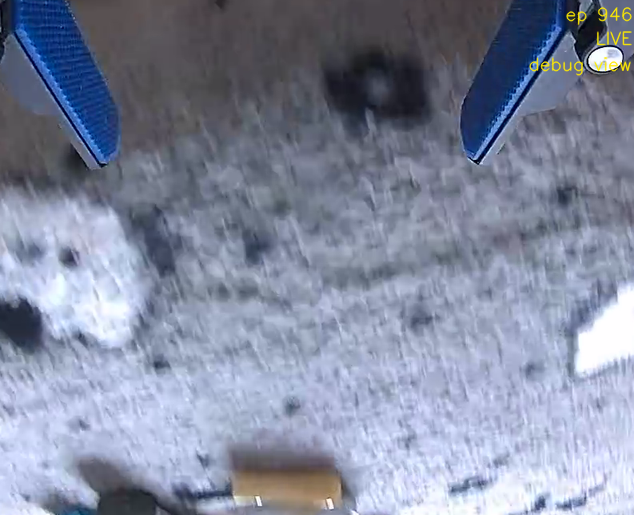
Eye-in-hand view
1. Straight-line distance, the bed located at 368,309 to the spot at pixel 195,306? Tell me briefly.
59 mm
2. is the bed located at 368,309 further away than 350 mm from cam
no
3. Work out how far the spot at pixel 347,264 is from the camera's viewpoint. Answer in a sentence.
Its depth is about 156 mm.
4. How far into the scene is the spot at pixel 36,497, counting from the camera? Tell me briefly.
About 263 mm from the camera.
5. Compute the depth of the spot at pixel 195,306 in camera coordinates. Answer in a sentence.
It's about 162 mm away.
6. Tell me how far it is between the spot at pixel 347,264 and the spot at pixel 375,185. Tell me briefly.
Best guess: 28 mm.
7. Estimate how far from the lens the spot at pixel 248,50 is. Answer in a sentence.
The depth is 133 mm.
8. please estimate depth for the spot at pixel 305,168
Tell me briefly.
Estimated at 140 mm.
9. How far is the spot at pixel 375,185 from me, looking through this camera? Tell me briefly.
Roughly 143 mm.
